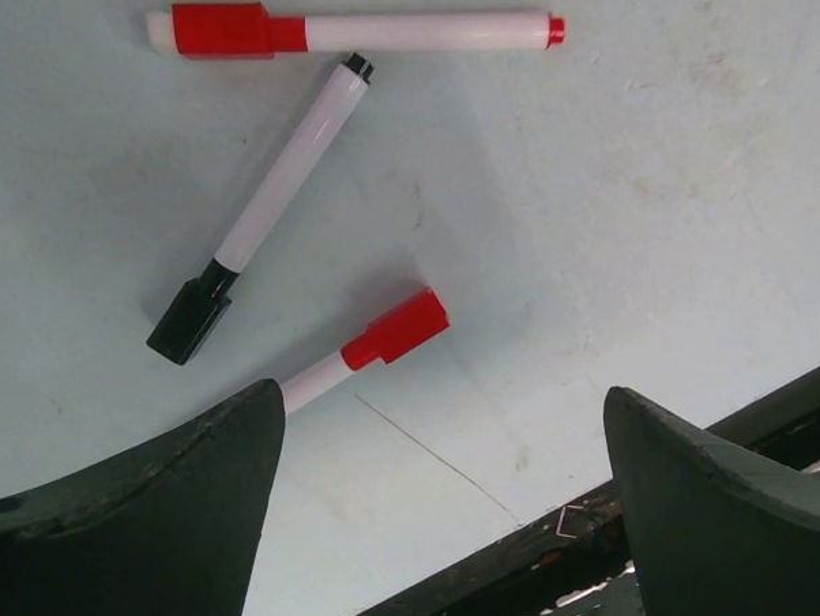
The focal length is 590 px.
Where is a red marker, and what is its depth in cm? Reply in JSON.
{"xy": [205, 30], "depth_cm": 15.2}
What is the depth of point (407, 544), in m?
0.209
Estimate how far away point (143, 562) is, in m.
0.083
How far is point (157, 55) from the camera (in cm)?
16.5
